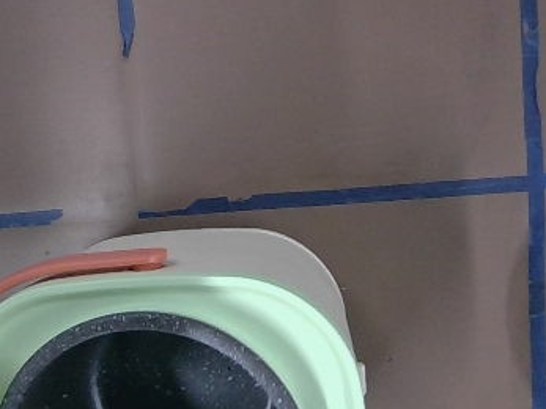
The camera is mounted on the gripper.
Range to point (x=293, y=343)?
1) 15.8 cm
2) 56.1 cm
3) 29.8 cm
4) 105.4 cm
3
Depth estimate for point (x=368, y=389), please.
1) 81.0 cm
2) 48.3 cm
2
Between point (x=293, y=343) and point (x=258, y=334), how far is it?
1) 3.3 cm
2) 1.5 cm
2
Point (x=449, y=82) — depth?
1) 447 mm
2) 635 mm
1
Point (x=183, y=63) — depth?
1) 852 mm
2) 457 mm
2
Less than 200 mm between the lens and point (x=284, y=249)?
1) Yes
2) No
2
